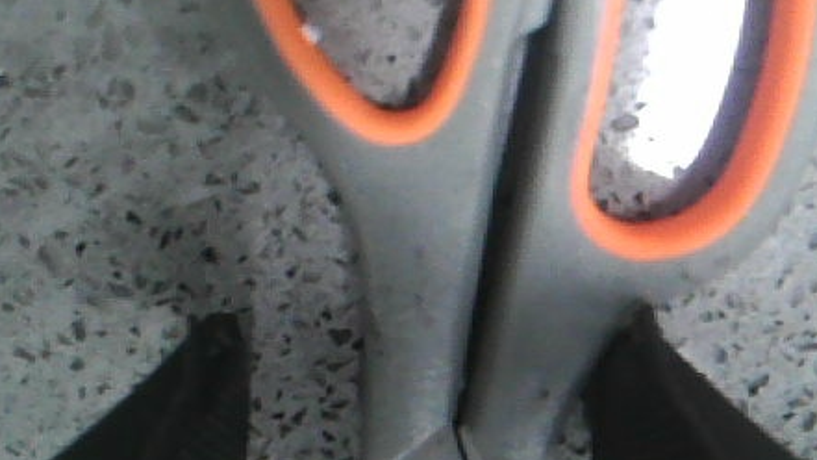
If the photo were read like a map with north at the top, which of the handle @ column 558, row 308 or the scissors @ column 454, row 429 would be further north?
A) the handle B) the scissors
A)
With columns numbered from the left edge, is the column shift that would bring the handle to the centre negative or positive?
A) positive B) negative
B)
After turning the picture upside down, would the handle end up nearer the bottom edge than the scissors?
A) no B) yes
B)
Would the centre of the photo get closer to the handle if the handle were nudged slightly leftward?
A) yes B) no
A)
